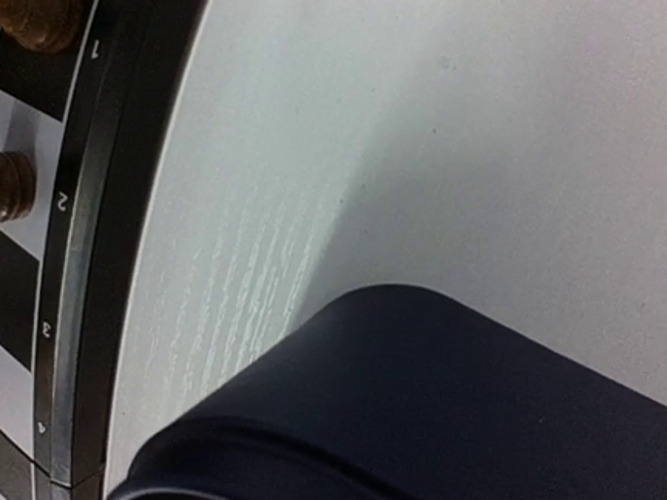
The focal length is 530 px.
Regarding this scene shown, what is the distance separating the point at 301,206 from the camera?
0.321ft

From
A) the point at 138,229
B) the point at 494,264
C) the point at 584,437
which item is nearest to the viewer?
the point at 584,437

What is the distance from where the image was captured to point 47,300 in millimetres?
109

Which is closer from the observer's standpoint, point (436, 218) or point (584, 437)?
point (584, 437)

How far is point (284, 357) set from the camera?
0.224 ft

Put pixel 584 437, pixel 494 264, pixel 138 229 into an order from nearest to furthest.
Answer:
pixel 584 437 → pixel 494 264 → pixel 138 229

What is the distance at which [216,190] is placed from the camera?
10.4cm

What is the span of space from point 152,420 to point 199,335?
0.103 ft

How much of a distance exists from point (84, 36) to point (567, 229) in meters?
0.097

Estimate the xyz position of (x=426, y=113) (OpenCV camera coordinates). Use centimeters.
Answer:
(1.6, -2.3, 8.6)

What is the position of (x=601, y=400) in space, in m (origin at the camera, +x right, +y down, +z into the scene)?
(0.042, 0.025, 0.076)

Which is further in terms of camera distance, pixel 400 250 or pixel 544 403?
pixel 400 250

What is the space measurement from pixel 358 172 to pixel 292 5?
34mm

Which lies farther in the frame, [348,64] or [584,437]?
[348,64]

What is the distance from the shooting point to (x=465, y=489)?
49 millimetres

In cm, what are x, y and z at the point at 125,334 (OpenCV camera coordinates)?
(-5.0, 2.1, 12.0)

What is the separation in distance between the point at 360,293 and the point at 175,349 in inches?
1.92

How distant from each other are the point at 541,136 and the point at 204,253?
0.069 metres

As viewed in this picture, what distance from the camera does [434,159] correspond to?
8.7cm

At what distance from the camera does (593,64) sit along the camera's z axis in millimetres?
75

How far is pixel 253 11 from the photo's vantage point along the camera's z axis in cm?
9.4

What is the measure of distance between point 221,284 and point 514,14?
0.076 meters

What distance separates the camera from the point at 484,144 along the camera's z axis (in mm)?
84
